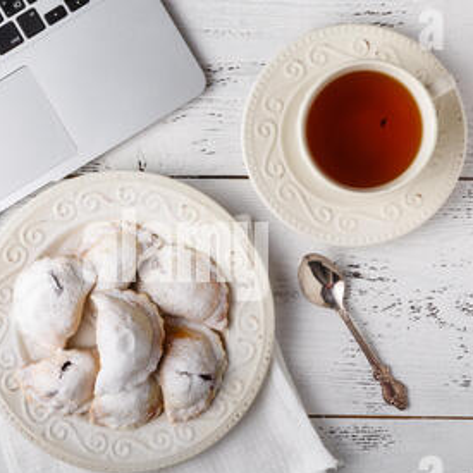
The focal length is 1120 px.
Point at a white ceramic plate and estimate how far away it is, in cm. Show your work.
Pixel: (62, 238)
Opposite edges: (83, 179), (169, 465)
Apparent span = √((169 − 83)² + (465 − 179)²) = 299 px
Actual span ≈ 26.6 cm
Depth = focal length × actual span ÷ apparent span = 1120 × 26.6 ÷ 299 = 99.6 cm
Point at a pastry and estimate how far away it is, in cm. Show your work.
Pixel: (126, 339)
Opposite edges: (124, 389), (128, 291)
Apparent span = √((128 − 124)² + (389 − 291)²) = 98 px
Actual span ≈ 8.5 cm
Depth = focal length × actual span ÷ apparent span = 1120 × 8.5 ÷ 98 = 97.1 cm
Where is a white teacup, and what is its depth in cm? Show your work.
Pixel: (418, 98)
Opposite edges: (300, 133), (436, 112)
Apparent span = √((436 − 300)² + (133 − 112)²) = 138 px
Actual span ≈ 11.4 cm
Depth = focal length × actual span ÷ apparent span = 1120 × 11.4 ÷ 138 = 92.5 cm
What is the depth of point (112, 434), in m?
1.005
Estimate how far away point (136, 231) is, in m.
1.004
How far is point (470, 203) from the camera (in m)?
1.044
